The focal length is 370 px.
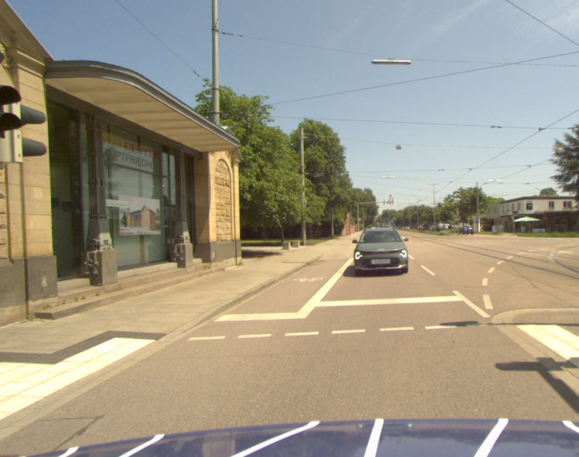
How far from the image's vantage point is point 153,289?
1020 centimetres

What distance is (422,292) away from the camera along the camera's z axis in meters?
8.17

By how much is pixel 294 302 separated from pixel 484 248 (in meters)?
16.4

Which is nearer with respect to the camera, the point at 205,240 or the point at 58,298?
the point at 58,298

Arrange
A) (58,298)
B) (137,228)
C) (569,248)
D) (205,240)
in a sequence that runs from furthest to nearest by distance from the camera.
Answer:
(569,248)
(205,240)
(137,228)
(58,298)

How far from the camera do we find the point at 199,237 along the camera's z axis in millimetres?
13705

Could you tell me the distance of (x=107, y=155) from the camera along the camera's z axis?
10.1 m

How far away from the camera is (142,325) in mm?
7263

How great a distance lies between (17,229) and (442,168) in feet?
75.5

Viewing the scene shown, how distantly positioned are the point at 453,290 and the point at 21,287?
8.05 metres

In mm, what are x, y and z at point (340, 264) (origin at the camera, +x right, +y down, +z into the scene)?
(2528, 1701, 16938)

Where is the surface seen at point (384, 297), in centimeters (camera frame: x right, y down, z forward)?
(235, 169, 861)

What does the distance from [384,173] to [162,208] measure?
40579 mm

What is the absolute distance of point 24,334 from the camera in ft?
22.6

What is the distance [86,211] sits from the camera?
8.91 meters

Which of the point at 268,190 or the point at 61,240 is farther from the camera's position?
the point at 268,190

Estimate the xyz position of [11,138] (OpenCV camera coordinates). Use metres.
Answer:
(-2.72, -0.91, 4.64)

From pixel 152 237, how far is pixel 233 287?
106 inches

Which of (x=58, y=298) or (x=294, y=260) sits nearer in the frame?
(x=58, y=298)

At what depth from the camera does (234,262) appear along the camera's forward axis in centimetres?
1586

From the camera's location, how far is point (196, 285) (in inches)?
450

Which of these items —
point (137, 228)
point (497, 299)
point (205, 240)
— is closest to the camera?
point (497, 299)

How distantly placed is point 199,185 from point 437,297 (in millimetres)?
9194
